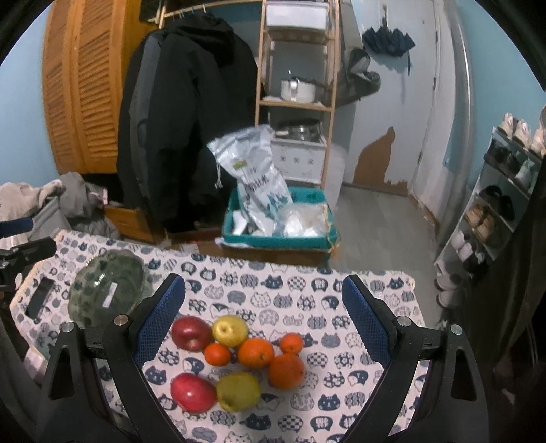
Query: How far away from the viewer does the point at [407, 273] sit? Write numbers in words.
Result: thirty-seven inches
Query: what is distance of the point at [245, 232] to the camera
Write numbers in words.
Result: twenty-seven inches
Query: Would you say the point at [151, 347] is behind the point at [416, 109], depth-wise, from the camera's view? Reply YES or NO.
Result: NO
